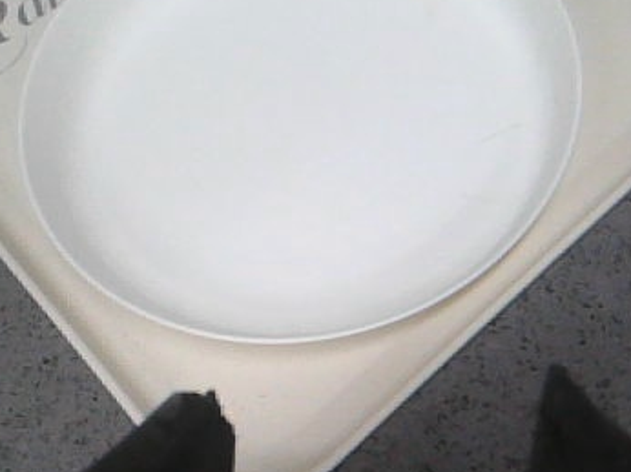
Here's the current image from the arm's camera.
dist the spot at <190, 376> to the spot at <318, 168> (inches) ... 3.2
farther from camera (the spot at <276, 469> vs the spot at <134, 33>) ... spot at <134, 33>
the spot at <128, 389> distance from viewpoint (inches) ... 10.6
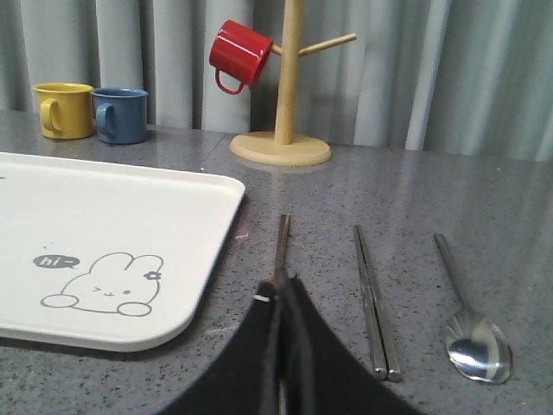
dist the spot at <171, 271> to the spot at <378, 233> (inches) ... 7.6
farther from camera (the spot at <358, 158> vs the spot at <262, 219>) ... spot at <358, 158>
the spot at <171, 271> distance from viewpoint (inches) ... 11.9
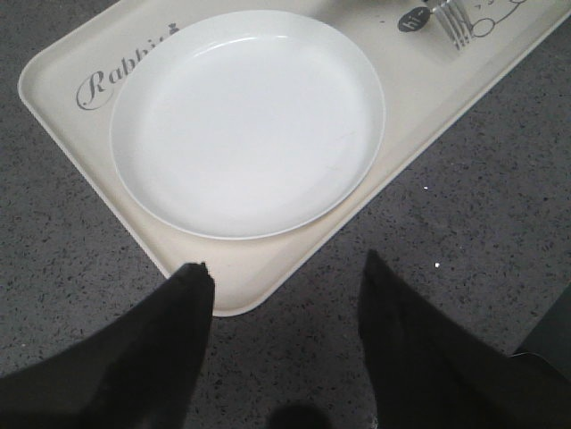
dist the spot at <250, 244> to the spot at <279, 122> (inches) ... 3.6
farther from camera (the spot at <279, 122> vs the spot at <447, 281>) ... spot at <279, 122>
the spot at <250, 244> distance from viewpoint (inches) ... 10.7
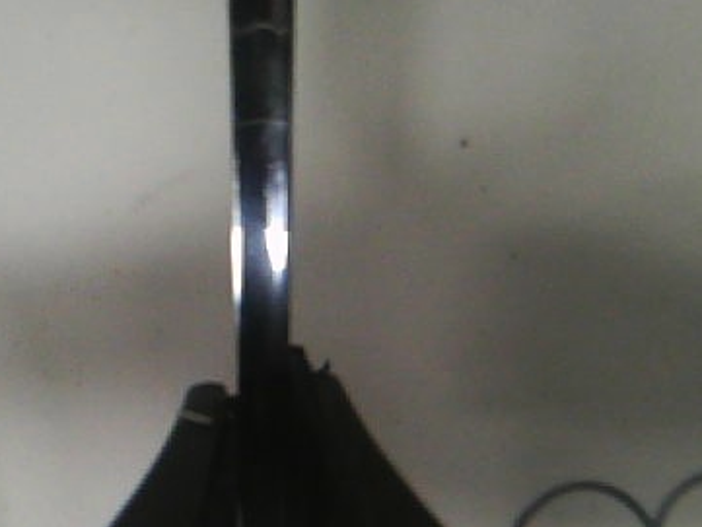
dist the spot at <597, 372> to the spot at <273, 154> (inches) ... 3.1
farther from camera (the spot at <47, 181> vs the spot at <286, 483>) ... spot at <47, 181>
the spot at <279, 193> distance from viewpoint (inches) ... 4.2
